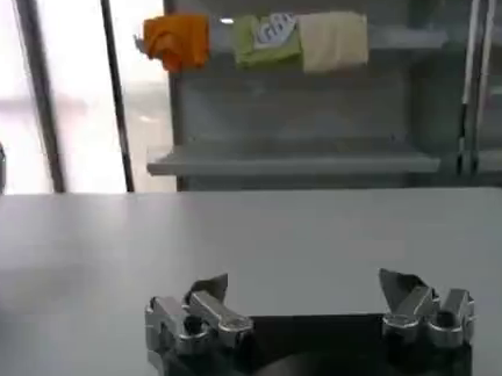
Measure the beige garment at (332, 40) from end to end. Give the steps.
Real span ≈ 18.4 cm
Endpoints: (302, 44), (366, 37)
Apparent span = √((366 - 302)² + (44 - 37)²) = 64 px
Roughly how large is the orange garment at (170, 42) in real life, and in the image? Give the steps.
Real span ≈ 18.7 cm
Endpoints: (144, 42), (208, 42)
Apparent span = 208 - 144 = 64 px
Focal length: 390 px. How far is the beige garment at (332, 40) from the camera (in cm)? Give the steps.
Distance = focal length · real span / apparent span = 390 · 18.4 / 64 = 112.1 cm
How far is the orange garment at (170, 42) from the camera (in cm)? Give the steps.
Distance = focal length · real span / apparent span = 390 · 18.7 / 64 = 114.0 cm
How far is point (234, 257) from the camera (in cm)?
40.5
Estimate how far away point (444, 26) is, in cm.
110.5
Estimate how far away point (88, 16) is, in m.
1.65
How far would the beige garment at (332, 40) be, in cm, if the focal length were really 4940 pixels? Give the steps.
Distance = focal length · real span / apparent span = 4940 · 18.4 / 64 = 1420.2 cm
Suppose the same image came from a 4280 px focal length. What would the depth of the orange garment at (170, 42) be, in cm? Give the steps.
Distance = focal length · real span / apparent span = 4280 · 18.7 / 64 = 1250.6 cm
